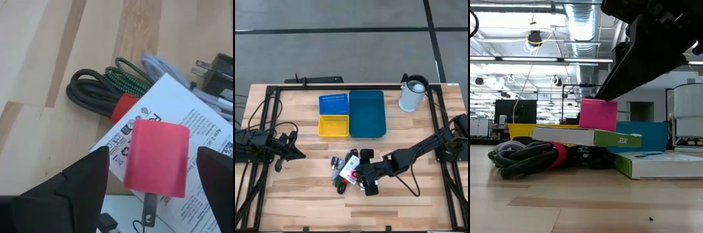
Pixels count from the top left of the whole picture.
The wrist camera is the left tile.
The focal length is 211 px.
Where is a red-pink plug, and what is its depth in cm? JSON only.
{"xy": [155, 158], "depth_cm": 10.9}
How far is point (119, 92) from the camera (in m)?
0.188
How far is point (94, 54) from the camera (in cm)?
22.2
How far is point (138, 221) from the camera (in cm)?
14.9
